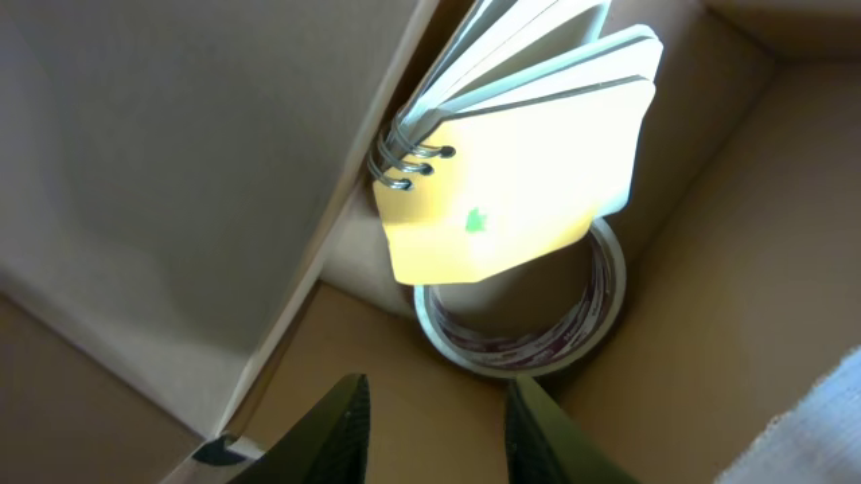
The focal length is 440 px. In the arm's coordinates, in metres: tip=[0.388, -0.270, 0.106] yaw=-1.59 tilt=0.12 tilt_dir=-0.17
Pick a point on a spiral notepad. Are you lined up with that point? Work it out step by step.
Spiral notepad: pixel (501, 156)
Spot straight below the gripper: (427, 279)
Gap right in the picture: about 0.019 m
Gap up in the picture: about 0.046 m
Picture right, in the arm's axes = (cos(yaw), sin(yaw)) = (cos(-1.59), sin(-1.59)) = (-0.019, -1.000)
Picture up, in the arm's axes = (-sin(yaw), cos(yaw)) = (1.000, -0.019)
Move = gap right * picture right + gap up * picture up = 0.019 * (-0.019, -1.000) + 0.046 * (1.000, -0.019) = (0.046, -0.020) m
Goal = tip + move = (0.388, -0.270) + (0.046, -0.020) = (0.434, -0.290) m
Distance to move = sqrt(0.046^2 + (-0.020)^2) = 0.050 m
Lined up (within 0.02 m)? 0.050 >= 0.02, so no
